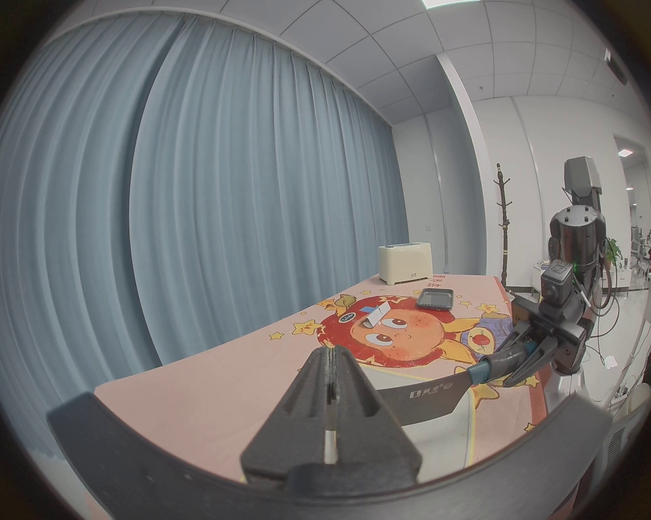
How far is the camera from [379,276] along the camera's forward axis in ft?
2.937

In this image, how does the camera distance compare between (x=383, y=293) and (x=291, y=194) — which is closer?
(x=383, y=293)

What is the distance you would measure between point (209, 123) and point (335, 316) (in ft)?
3.749

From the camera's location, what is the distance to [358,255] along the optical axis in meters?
1.683

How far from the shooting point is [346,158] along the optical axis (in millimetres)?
1563

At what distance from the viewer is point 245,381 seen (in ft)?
0.830

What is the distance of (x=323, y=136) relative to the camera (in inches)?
52.52

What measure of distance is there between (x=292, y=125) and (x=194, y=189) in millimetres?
844

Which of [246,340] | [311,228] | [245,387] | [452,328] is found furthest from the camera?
[311,228]

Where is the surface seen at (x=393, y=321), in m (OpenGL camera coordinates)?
(0.174, -0.161, -0.420)

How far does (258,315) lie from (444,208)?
2872 mm

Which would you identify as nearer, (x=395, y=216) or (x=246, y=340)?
(x=246, y=340)

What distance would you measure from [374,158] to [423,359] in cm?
233.3

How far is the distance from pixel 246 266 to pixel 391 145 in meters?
2.938

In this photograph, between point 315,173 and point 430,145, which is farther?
point 430,145

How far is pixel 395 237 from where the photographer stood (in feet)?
7.969

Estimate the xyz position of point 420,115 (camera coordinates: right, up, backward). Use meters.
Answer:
(1.589, 2.403, -2.217)

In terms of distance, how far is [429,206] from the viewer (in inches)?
99.97

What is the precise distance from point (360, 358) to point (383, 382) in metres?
0.076

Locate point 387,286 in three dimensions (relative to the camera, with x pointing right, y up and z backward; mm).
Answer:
(259, -117, -709)

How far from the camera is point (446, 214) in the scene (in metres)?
2.378

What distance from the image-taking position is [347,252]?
155.5cm

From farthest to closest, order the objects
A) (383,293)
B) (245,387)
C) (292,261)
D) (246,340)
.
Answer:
(292,261)
(383,293)
(246,340)
(245,387)
